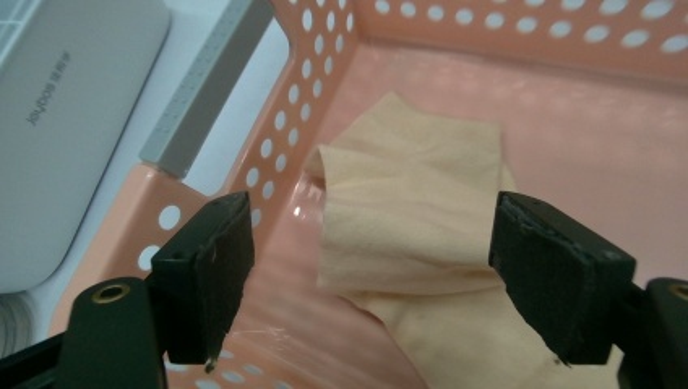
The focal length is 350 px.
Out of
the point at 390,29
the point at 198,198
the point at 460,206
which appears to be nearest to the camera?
the point at 198,198

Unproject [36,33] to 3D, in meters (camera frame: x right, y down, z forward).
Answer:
(-0.153, -0.080, 0.175)

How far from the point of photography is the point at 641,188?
0.506 ft

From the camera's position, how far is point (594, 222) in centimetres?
15.4

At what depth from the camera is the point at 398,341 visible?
0.501 ft

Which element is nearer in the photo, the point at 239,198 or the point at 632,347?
the point at 632,347

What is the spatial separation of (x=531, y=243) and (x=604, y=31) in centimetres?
13.4

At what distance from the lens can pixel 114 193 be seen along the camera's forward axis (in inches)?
8.77

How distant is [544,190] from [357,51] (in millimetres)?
129

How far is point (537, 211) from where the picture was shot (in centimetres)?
8.4

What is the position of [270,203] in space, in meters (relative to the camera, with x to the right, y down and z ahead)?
(-0.036, 0.005, 0.176)

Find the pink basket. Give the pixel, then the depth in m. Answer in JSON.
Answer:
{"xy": [560, 73], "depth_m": 0.179}

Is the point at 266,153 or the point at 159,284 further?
the point at 266,153

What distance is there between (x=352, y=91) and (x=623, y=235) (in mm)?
149

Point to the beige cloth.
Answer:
(406,219)

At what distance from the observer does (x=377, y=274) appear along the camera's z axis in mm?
147

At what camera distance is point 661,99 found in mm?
165

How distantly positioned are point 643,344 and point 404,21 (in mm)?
183

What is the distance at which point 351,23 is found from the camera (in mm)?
196
